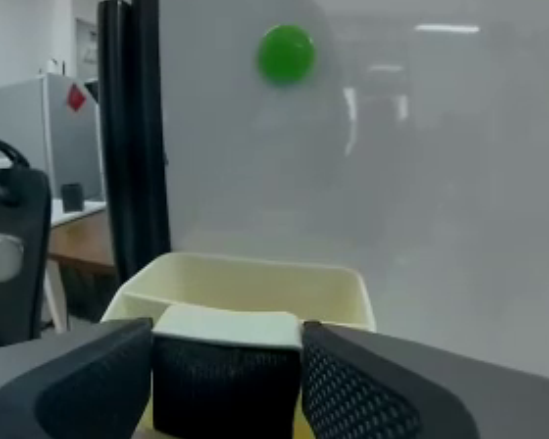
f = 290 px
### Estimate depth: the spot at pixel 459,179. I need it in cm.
15.4

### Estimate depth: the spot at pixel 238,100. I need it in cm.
15.3

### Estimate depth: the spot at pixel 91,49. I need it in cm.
215.6

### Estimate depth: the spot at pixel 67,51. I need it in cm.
194.4

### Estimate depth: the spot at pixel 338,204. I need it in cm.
16.4

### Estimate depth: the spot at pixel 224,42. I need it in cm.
14.5

